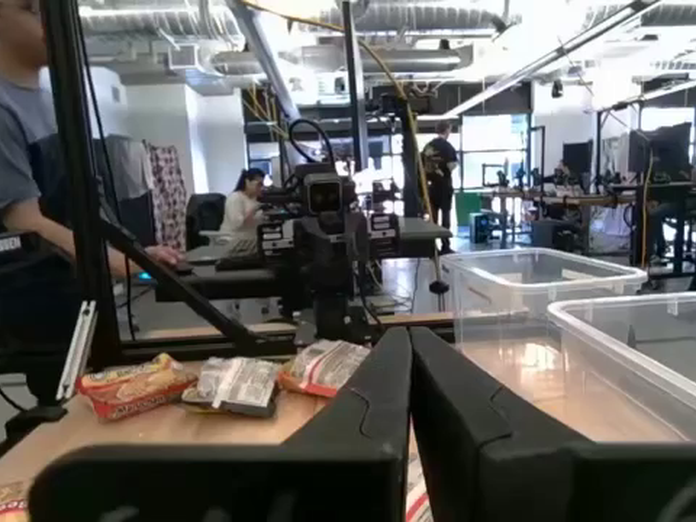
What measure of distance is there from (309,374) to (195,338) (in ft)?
1.018

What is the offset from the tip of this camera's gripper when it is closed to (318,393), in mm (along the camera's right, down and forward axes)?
(-52, 148, 486)

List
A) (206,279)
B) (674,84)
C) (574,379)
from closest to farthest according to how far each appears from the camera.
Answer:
(574,379)
(206,279)
(674,84)

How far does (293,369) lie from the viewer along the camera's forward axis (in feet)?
2.053

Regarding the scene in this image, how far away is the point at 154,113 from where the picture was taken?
523.0cm

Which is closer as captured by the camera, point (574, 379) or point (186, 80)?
point (574, 379)

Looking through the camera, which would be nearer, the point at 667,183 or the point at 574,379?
the point at 574,379

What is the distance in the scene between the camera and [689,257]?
4.148 m

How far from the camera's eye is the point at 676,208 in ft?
13.270

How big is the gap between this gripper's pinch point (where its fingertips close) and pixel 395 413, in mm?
45

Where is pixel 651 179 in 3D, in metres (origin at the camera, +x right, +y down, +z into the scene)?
(2.715, -0.731, 4.051)

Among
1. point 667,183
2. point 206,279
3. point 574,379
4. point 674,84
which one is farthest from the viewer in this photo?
point 674,84

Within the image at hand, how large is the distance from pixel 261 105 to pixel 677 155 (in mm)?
4199

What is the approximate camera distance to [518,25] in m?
4.623

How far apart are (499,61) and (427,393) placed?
5.816 meters

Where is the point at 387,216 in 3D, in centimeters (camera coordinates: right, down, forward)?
(5.4, -5.8, 62.3)

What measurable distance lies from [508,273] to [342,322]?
285mm

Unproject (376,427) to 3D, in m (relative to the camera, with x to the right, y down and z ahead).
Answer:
(0.004, 0.022, 0.062)

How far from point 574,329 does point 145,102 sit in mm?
5684

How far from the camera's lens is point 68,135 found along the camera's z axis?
2.198 ft

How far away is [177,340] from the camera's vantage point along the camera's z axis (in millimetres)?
829

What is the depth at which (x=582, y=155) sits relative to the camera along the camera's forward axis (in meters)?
4.930

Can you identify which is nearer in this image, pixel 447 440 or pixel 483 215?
pixel 447 440

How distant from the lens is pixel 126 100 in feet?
17.043

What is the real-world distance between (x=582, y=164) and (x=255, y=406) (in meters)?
5.251

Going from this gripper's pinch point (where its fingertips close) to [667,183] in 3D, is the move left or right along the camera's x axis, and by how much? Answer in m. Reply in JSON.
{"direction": "right", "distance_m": 2.825}

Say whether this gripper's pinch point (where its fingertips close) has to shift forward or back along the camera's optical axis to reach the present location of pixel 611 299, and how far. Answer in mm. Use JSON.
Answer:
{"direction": "forward", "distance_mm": 338}
